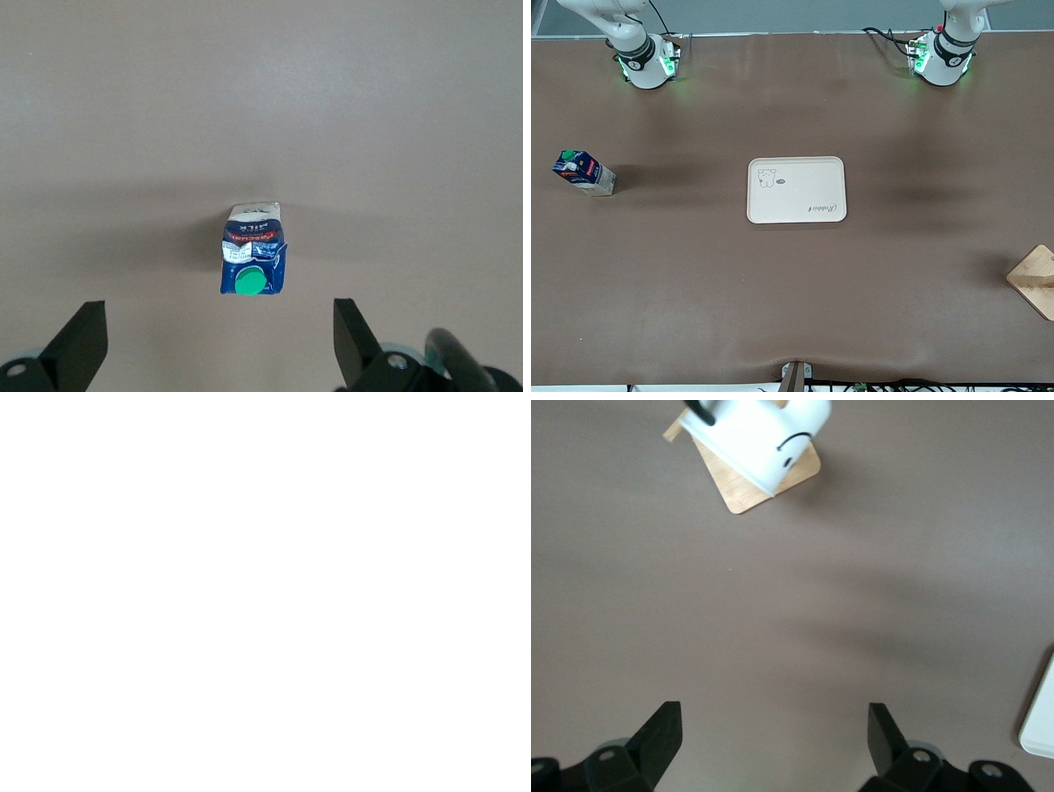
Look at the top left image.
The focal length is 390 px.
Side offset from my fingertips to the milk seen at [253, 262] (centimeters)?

Roughly 2.2 cm right.

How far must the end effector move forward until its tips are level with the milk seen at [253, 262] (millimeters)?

Estimated 247 mm.

